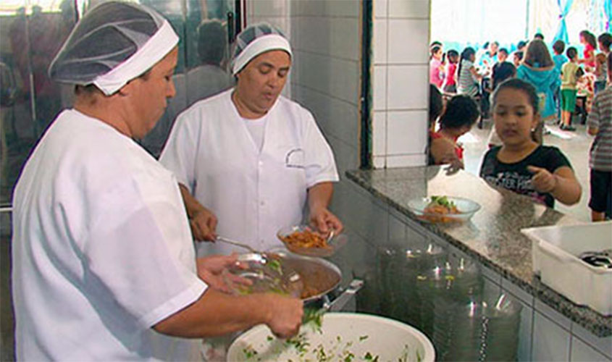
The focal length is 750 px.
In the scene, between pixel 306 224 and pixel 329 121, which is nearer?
pixel 306 224

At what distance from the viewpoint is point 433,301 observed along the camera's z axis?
180 centimetres

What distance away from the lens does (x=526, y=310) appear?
165cm

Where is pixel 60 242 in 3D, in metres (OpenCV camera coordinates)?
(-0.40, 0.10, 1.23)

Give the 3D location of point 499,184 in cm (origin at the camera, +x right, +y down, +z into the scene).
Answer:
(55, 1, 213)

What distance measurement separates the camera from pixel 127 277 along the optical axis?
3.90ft

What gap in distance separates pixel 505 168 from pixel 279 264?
2.22 feet

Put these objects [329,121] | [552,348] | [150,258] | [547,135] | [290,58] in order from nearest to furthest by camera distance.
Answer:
[150,258]
[552,348]
[547,135]
[290,58]
[329,121]

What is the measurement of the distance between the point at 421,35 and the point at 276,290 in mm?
1136

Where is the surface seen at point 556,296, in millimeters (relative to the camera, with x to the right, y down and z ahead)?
(472, 217, 1413)

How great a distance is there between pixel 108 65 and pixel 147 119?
12cm

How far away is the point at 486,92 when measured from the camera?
2098 millimetres

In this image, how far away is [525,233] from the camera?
151 centimetres

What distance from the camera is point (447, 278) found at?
181 cm

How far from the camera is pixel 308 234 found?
2119 millimetres

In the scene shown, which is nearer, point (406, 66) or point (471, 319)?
point (471, 319)

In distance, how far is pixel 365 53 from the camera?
2.51 m

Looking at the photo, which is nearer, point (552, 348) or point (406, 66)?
point (552, 348)

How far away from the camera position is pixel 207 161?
2334mm

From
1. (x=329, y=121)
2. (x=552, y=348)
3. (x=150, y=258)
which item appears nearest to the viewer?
(x=150, y=258)

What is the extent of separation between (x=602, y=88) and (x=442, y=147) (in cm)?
88

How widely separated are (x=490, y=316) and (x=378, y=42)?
115cm

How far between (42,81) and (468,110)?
1.97 m
